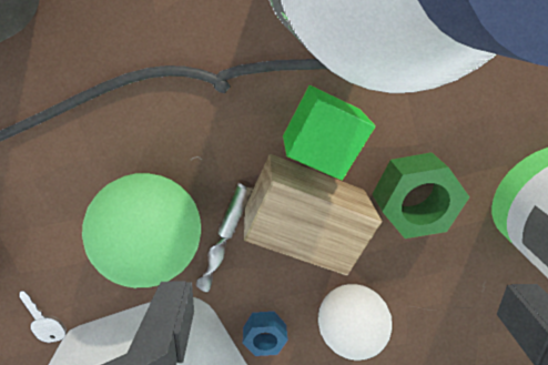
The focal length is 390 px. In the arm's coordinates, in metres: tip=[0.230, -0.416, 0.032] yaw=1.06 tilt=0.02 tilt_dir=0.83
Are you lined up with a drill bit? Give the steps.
Drill bit: pixel (225, 231)
Where the gripper would land: (304, 158)
Error right in the image ≈ -0.042 m
Error up in the image ≈ -0.041 m
Image right, in the arm's axes = (cos(yaw), sin(yaw)) = (cos(1.06), sin(1.06)) = (0.489, 0.872)
Image up, in the arm's axes = (-sin(yaw), cos(yaw)) = (-0.872, 0.489)
Move = error right · image right + error up · image up = -0.042 · (0.489, 0.872) + (-0.041) · (-0.872, 0.489) = (0.015, -0.057) m
Target = tip + move = (0.230, -0.416) + (0.015, -0.057) = (0.245, -0.473) m
Length of the move = √(0.015² + (-0.057)²) = 0.059 m
Lined up (within 0.02 m)? 0.059 ≥ 0.02, so no
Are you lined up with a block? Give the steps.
Block: pixel (310, 215)
Where the gripper would land: (304, 158)
Error right in the image ≈ -0.001 m
Error up in the image ≈ -0.015 m
Image right, in the arm's axes = (cos(yaw), sin(yaw)) = (cos(1.06), sin(1.06)) = (0.489, 0.872)
Image up, in the arm's axes = (-sin(yaw), cos(yaw)) = (-0.872, 0.489)
Move = error right · image right + error up · image up = -0.001 · (0.489, 0.872) + (-0.015) · (-0.872, 0.489) = (0.013, -0.008) m
Target = tip + move = (0.230, -0.416) + (0.013, -0.008) = (0.243, -0.424) m
Length of the move = √(0.013² + (-0.008)²) = 0.015 m
Lined up (within 0.02 m)? 0.015 < 0.02, so yes
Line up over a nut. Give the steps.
Nut: pixel (430, 209)
Where the gripper would land: (304, 158)
Error right in the image ≈ 0.071 m
Error up in the image ≈ -0.026 m
Image right, in the arm's axes = (cos(yaw), sin(yaw)) = (cos(1.06), sin(1.06)) = (0.489, 0.872)
Image up, in the arm's axes = (-sin(yaw), cos(yaw)) = (-0.872, 0.489)
Move = error right · image right + error up · image up = 0.071 · (0.489, 0.872) + (-0.026) · (-0.872, 0.489) = (0.057, 0.049) m
Target = tip + move = (0.230, -0.416) + (0.057, 0.049) = (0.287, -0.367) m
Length of the move = √(0.057² + 0.049²) = 0.075 m
Lined up before moving (within 0.02 m)? 0.075 ≥ 0.02, so no
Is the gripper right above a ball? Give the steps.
Ball: pixel (141, 230)
Where the gripper would land: (304, 158)
Error right in the image ≈ -0.076 m
Error up in the image ≈ -0.013 m
Image right, in the arm's axes = (cos(yaw), sin(yaw)) = (cos(1.06), sin(1.06)) = (0.489, 0.872)
Image up, in the arm's axes = (-sin(yaw), cos(yaw)) = (-0.872, 0.489)
Move = error right · image right + error up · image up = -0.076 · (0.489, 0.872) + (-0.013) · (-0.872, 0.489) = (-0.026, -0.073) m
Target = tip + move = (0.230, -0.416) + (-0.026, -0.073) = (0.204, -0.489) m
Length of the move = √((-0.026)² + (-0.073)²) = 0.077 m
Lined up (within 0.02 m)? 0.077 ≥ 0.02, so no
